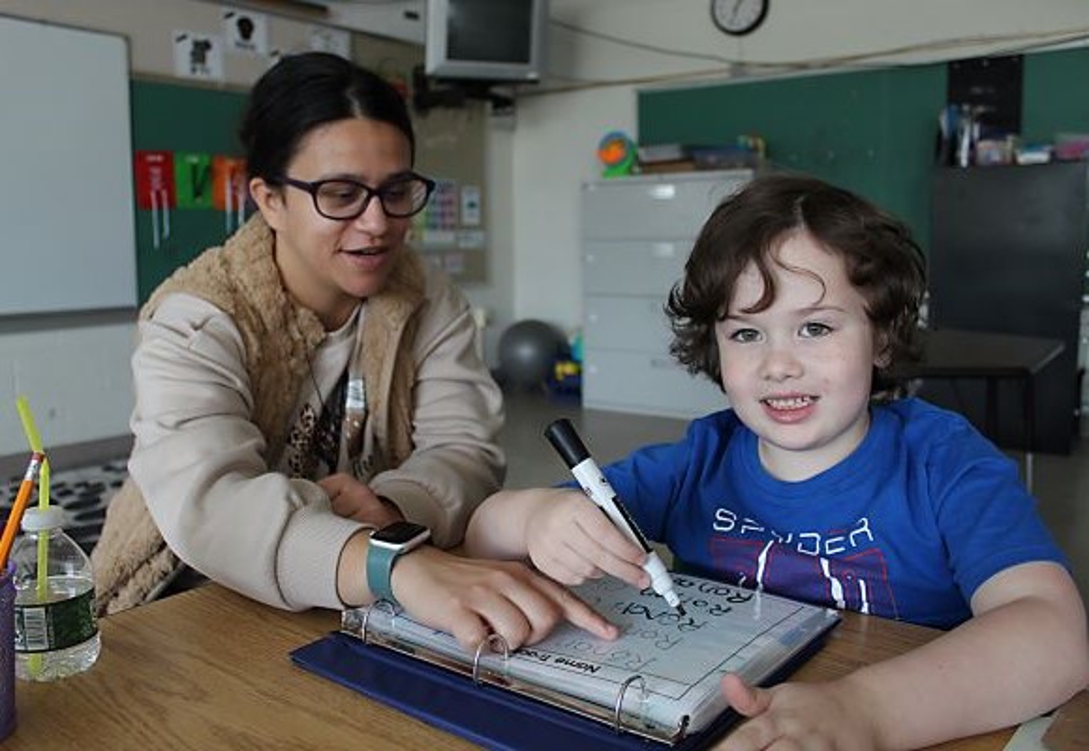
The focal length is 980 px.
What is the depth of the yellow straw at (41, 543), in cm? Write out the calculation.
Edge pixels: (27, 397), (41, 672)
True size ≈ 20.6 cm
Size in the image = √((41 − 27)² + (672 − 397)²) = 275 px
Distance = focal length × true size / size in the image = 980 × 20.6 / 275 = 73.4 cm
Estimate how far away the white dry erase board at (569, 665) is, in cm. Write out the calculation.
Edge pixels: (342, 631), (837, 612)
True size ≈ 36.1 cm
Size in the image = √((837 − 342)² + (631 − 612)²) = 495 px
Distance = focal length × true size / size in the image = 980 × 36.1 / 495 = 71.5 cm
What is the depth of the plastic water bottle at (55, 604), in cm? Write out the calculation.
Edge pixels: (49, 505), (59, 679)
True size ≈ 12.8 cm
Size in the image = √((59 − 49)² + (679 − 505)²) = 174 px
Distance = focal length × true size / size in the image = 980 × 12.8 / 174 = 72.1 cm
